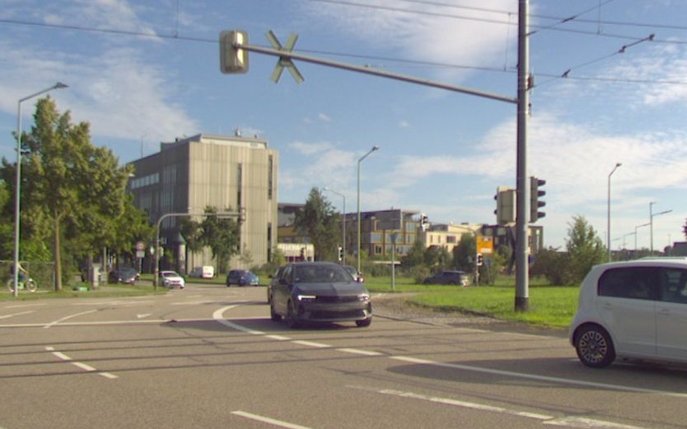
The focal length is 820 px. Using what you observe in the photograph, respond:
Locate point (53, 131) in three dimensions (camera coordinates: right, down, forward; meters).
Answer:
(-15.21, -4.21, 43.46)

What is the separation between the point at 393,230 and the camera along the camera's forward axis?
50470mm

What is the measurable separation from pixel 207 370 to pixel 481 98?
11717mm

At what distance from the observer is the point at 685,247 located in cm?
7455

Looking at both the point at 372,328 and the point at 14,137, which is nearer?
the point at 372,328

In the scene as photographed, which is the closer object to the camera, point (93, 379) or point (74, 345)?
point (93, 379)

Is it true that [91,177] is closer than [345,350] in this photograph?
No

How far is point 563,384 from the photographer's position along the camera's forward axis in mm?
9721

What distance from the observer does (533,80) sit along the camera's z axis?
20.9m

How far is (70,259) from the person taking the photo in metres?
67.6

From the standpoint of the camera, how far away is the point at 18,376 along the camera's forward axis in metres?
10.9

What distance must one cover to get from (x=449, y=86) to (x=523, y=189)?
317 cm

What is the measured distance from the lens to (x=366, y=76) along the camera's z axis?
19325mm

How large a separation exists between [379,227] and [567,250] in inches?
1314

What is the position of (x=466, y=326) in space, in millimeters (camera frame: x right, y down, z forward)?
(2793, 2482, 18599)

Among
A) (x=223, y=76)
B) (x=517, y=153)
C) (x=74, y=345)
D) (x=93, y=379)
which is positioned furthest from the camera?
(x=517, y=153)

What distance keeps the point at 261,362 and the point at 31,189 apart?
35764 mm

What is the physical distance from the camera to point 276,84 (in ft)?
61.3

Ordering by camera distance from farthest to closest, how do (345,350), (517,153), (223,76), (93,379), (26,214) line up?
(26,214) → (517,153) → (223,76) → (345,350) → (93,379)

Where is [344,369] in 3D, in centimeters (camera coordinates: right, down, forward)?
(1, 208, 1132)

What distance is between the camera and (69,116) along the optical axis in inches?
1780

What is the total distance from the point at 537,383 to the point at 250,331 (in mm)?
9777

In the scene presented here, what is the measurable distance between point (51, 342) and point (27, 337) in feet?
5.40
